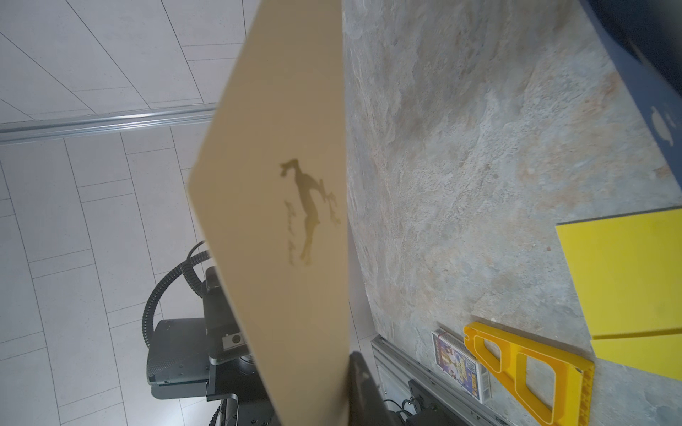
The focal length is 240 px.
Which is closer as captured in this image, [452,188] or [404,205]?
[452,188]

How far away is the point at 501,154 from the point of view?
9.82 inches

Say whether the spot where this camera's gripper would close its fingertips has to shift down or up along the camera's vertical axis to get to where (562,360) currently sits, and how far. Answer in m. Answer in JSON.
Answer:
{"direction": "down", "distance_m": 0.066}

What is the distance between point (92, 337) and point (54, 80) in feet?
1.833

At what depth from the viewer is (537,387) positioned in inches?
10.43

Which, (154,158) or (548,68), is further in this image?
(154,158)

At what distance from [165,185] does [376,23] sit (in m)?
0.637

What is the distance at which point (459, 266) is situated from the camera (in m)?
0.339

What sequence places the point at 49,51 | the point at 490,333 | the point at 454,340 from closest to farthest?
the point at 490,333 < the point at 454,340 < the point at 49,51

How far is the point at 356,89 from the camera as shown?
0.510 meters

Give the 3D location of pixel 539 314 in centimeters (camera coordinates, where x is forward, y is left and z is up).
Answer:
(24.8, -21.8, -8.5)

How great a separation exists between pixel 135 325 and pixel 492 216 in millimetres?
824

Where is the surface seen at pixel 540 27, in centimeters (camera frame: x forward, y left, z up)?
(19.6, -17.3, 15.2)

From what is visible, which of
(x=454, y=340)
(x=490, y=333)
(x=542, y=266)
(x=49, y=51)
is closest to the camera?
(x=542, y=266)

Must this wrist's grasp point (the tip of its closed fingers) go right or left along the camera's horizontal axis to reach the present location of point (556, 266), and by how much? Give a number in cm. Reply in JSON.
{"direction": "right", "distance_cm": 21.1}

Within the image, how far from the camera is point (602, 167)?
180 millimetres

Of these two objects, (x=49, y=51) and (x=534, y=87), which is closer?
(x=534, y=87)

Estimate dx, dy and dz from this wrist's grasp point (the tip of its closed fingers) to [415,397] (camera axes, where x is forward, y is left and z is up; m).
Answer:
(0.389, -0.172, -0.273)

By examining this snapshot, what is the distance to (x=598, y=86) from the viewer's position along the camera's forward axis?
0.172 metres

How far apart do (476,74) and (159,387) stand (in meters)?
0.424

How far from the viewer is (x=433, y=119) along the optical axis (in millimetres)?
326

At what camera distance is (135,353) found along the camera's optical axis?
0.622 meters

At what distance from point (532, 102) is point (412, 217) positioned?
229mm

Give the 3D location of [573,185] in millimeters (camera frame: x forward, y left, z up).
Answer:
(198, -203, 32)

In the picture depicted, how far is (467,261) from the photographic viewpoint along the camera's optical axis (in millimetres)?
323

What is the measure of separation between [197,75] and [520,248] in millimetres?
710

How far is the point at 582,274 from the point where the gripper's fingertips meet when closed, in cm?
24.2
